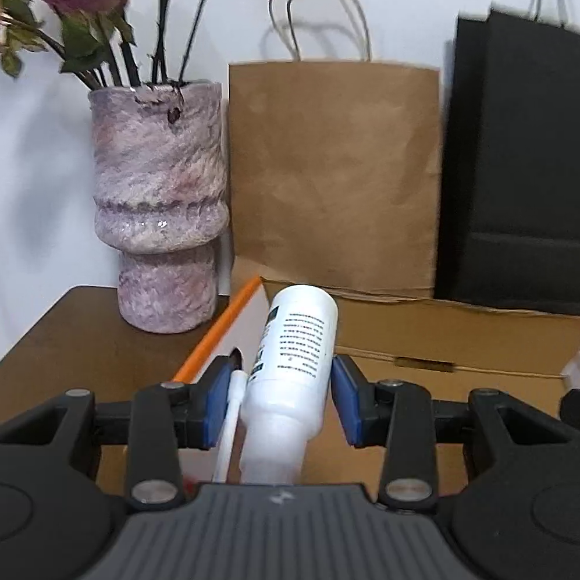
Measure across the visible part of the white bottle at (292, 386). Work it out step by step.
Real size ≈ 2.5 cm
Edge pixels: (247, 380), (328, 392)
Size in pixels = √((328 - 247)² + (392 - 380)²) = 82 px
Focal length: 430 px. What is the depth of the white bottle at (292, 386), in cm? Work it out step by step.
Distance = focal length · real size / size in pixels = 430 · 2.5 / 82 = 13.1 cm
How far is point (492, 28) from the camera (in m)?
0.29
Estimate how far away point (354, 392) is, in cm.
11.1
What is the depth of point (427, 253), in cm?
40.9
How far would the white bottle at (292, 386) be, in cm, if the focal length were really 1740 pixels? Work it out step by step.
Distance = focal length · real size / size in pixels = 1740 · 2.5 / 82 = 53.0 cm
